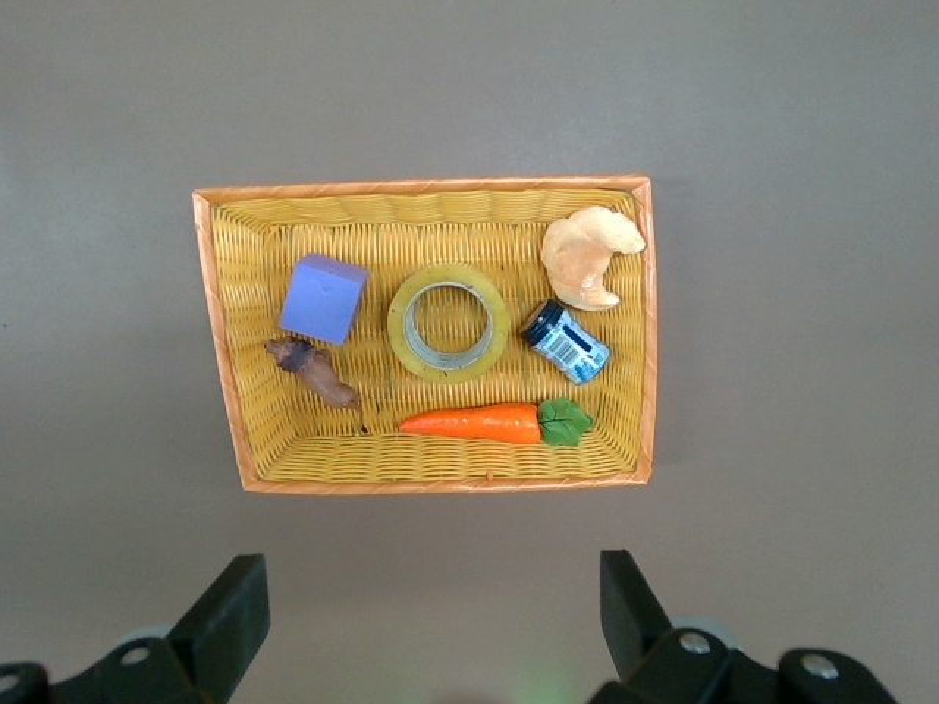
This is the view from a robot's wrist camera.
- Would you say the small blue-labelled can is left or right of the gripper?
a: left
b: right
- b
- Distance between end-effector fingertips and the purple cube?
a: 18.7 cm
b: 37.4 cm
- b
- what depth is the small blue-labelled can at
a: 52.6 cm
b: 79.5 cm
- a
